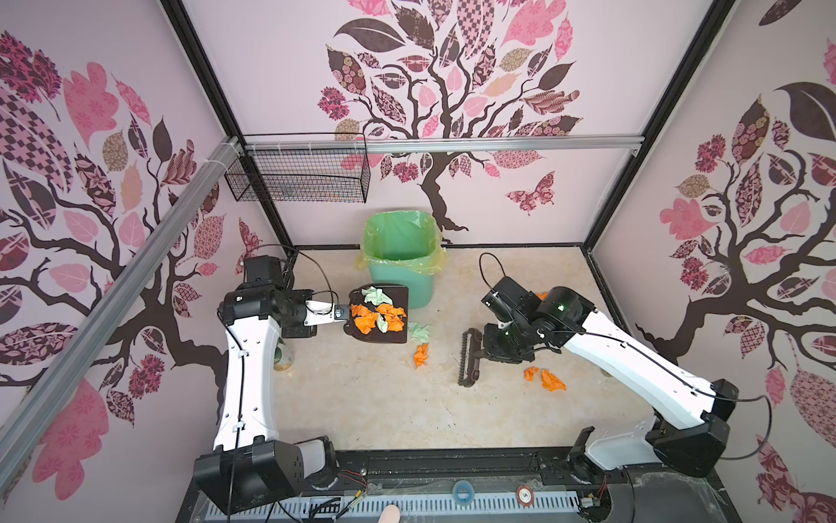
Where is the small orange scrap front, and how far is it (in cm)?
(529, 374), 89.8 cm
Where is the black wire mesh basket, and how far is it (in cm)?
(343, 177), 83.9 cm
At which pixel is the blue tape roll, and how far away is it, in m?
(463, 491), 0.727 m
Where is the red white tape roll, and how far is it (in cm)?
(525, 495), 72.3 cm
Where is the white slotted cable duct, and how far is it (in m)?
(345, 506), 0.708 m
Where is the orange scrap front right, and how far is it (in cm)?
(549, 380), 87.7 cm
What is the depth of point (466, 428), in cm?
82.4
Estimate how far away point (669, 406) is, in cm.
41.9
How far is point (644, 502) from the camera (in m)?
0.730
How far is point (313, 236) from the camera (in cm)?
123.9
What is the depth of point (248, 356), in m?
0.442
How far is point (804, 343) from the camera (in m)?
0.572
